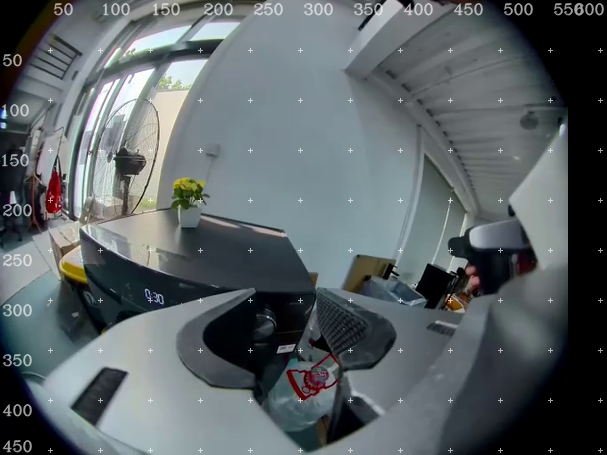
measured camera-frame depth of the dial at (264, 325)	186 millimeters
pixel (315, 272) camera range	1124 millimeters
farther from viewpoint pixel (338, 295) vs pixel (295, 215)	pixel (295, 215)
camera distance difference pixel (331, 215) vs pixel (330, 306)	954 millimeters
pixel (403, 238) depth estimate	1257 millimeters
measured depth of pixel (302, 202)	973 millimeters
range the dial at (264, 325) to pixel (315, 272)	1008 millimeters
